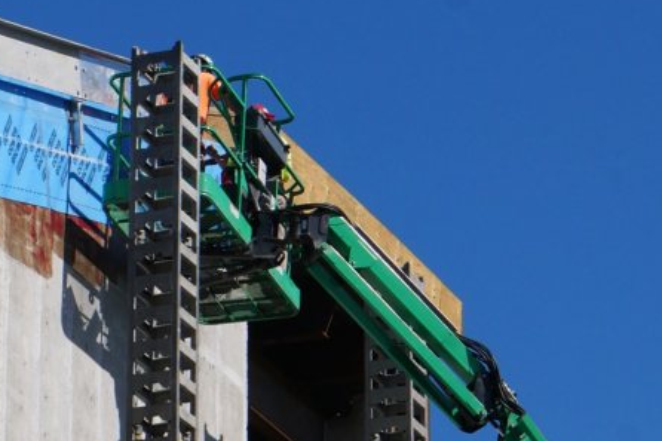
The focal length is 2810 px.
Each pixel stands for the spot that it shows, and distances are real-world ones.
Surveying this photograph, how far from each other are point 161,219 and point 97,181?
2194mm

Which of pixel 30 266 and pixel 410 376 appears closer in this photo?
pixel 30 266

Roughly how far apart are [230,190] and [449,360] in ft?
21.8

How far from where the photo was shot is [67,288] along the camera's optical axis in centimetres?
3748

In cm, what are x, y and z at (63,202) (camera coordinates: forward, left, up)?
(3770, 360, 24)

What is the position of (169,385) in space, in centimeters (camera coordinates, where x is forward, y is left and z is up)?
(3578, 205, -210)

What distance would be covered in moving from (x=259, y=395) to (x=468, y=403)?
457cm

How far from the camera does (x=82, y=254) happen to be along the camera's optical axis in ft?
124

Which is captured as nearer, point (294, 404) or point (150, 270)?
point (150, 270)

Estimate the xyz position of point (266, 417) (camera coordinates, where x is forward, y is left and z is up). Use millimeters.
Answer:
(47069, 1079, -3297)

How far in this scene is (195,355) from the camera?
36157 millimetres

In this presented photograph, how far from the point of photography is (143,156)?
37.1 meters

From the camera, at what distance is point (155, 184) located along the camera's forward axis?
36.7 m

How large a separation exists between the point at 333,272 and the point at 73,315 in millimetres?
5616

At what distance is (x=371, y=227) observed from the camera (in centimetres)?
4567

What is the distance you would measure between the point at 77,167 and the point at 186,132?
6.48 ft

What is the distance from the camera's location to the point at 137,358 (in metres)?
36.1

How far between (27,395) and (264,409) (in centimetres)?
1135

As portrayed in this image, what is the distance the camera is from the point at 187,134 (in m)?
37.0

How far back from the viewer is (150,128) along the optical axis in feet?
122
